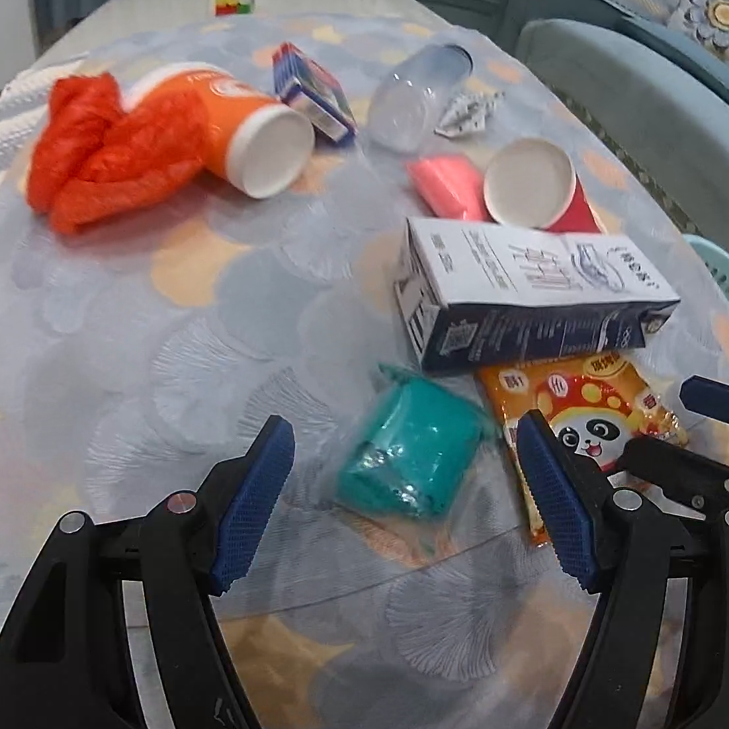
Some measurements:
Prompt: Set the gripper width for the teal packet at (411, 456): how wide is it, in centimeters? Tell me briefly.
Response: For the teal packet at (411, 456), the width is 3.8 cm.

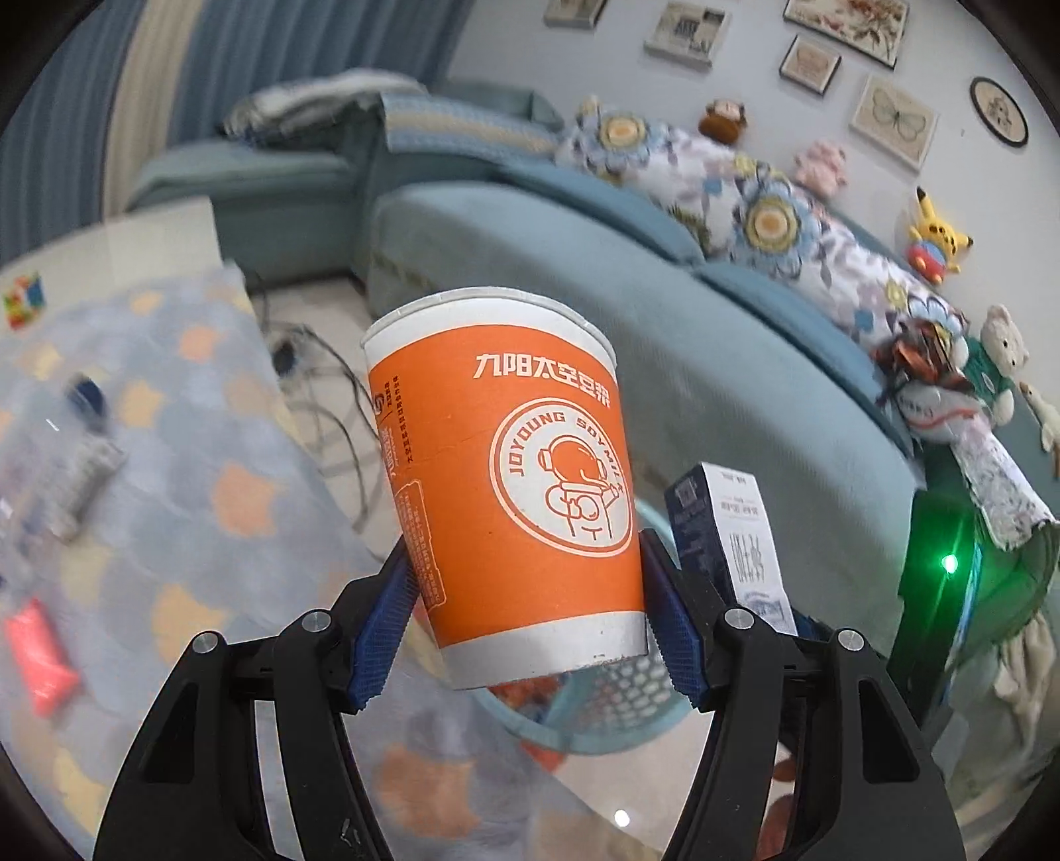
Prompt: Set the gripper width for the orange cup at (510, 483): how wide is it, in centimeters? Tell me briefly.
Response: For the orange cup at (510, 483), the width is 6.5 cm.

